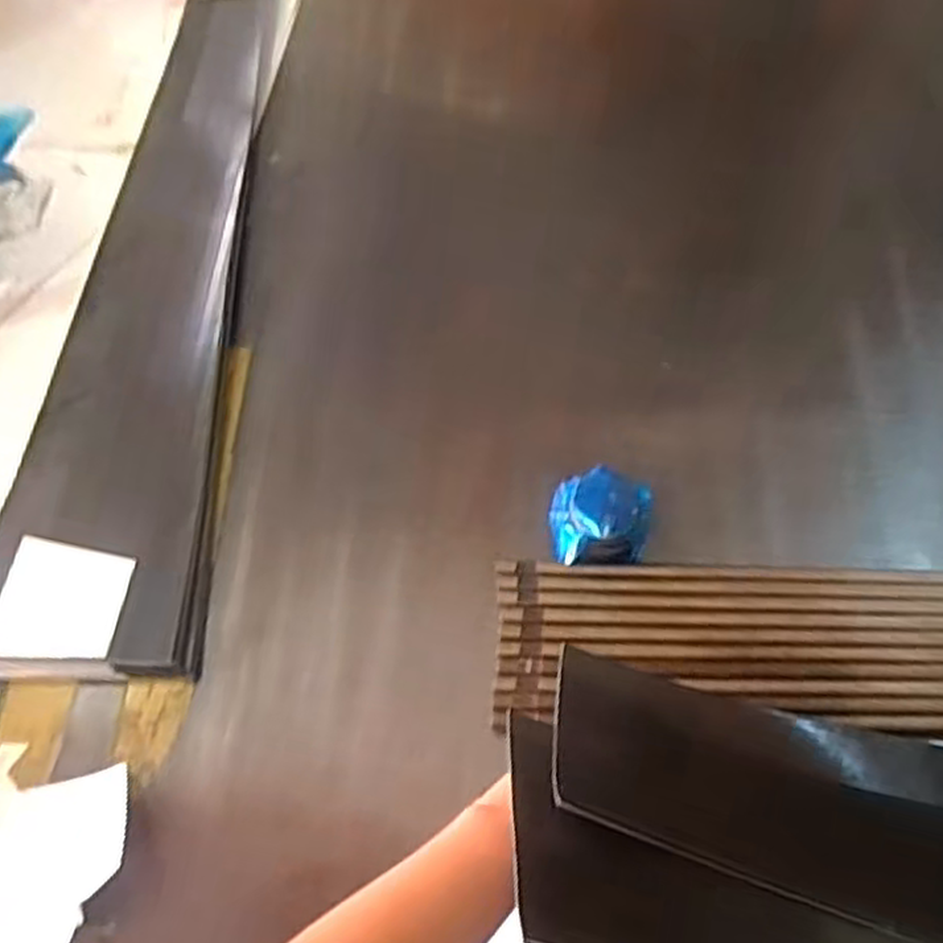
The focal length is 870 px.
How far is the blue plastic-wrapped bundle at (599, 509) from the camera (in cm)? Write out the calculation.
Endpoints: (547, 514), (652, 514)
Physical span ≈ 8.1 cm
Apparent span = 652 - 547 = 105 px
Depth = focal length · physical span / apparent span = 870 · 8.1 / 105 = 67.1 cm
